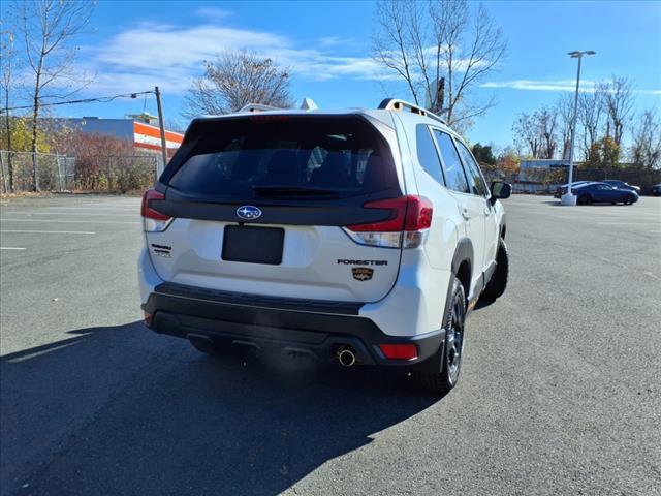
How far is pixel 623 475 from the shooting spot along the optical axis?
2.59 m

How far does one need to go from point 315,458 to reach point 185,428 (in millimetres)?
886

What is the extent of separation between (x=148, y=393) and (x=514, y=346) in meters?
3.15

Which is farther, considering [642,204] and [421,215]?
[642,204]

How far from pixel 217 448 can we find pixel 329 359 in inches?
33.7

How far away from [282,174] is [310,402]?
5.25 feet

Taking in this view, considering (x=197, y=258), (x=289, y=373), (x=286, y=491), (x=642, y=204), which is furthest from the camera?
(x=642, y=204)

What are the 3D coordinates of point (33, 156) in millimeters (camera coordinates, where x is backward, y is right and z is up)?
(-26797, -16094, 4954)

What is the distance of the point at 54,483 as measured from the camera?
2.60m

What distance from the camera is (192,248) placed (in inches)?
120

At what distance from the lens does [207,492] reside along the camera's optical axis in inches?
98.4

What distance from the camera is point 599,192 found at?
31.4 metres

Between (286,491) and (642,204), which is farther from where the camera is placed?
(642,204)

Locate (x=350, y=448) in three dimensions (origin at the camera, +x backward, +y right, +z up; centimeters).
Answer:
(-288, 12, -117)

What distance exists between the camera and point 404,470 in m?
2.67

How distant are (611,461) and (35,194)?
29093 millimetres

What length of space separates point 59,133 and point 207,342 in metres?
33.6

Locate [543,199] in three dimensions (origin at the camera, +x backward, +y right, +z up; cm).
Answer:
(-3694, 1593, 359)

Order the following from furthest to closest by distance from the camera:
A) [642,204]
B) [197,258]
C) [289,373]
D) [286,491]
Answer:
[642,204] → [289,373] → [197,258] → [286,491]

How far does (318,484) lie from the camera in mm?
2562

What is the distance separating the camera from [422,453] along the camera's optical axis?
2.83 m

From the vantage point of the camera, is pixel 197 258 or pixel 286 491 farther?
pixel 197 258

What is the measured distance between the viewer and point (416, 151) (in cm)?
304
